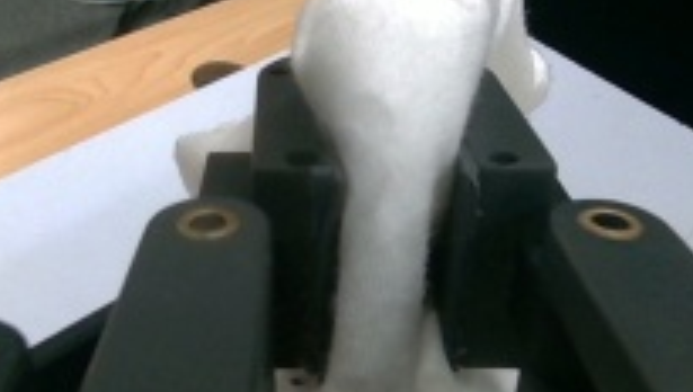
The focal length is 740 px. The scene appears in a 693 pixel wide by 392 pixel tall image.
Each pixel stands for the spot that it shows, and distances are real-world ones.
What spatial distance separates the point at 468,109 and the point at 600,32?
45.45 inches

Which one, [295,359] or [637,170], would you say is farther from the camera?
[637,170]

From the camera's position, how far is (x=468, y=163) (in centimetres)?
9.1

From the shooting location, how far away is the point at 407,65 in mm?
92

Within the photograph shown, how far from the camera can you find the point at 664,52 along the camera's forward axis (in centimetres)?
109.8

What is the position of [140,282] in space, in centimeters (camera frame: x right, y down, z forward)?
(-2.0, 0.8, 7.0)

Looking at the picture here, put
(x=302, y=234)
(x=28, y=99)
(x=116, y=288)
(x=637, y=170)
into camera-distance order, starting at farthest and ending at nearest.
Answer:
(x=637, y=170)
(x=28, y=99)
(x=116, y=288)
(x=302, y=234)

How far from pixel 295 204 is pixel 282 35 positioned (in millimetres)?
530

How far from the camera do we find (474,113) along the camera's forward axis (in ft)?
0.33

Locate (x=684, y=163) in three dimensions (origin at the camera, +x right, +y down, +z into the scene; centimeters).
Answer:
(25.1, -2.4, 55.5)

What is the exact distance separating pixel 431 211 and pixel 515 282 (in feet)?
0.04

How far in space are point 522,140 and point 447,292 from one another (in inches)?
0.85

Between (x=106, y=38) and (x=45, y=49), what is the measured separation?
133mm

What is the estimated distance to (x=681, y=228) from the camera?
49.7 cm

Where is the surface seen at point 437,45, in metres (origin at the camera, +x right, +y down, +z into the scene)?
(0.011, -0.019, 0.093)

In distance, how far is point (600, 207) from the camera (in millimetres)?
84

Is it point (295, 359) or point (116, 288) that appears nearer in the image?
point (295, 359)

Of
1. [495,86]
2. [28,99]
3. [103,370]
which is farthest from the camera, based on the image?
[28,99]

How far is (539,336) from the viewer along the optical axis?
8.5cm

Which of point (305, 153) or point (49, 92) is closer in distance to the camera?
point (305, 153)

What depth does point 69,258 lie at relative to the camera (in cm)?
36.4

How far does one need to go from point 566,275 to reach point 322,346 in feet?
0.11

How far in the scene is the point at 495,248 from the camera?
0.09 metres
